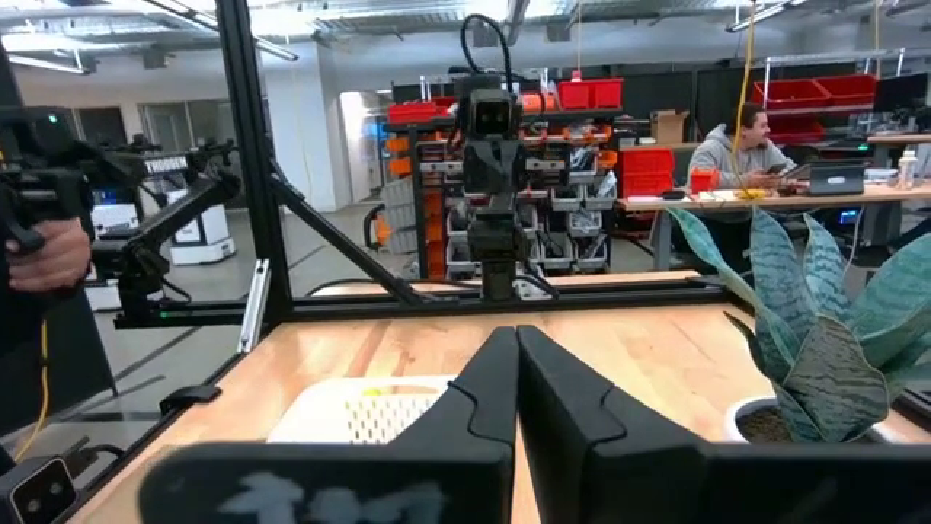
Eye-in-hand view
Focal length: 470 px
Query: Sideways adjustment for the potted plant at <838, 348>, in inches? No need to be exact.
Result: Right: 7 in.
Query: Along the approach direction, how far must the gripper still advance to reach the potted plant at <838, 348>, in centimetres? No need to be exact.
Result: 10 cm.
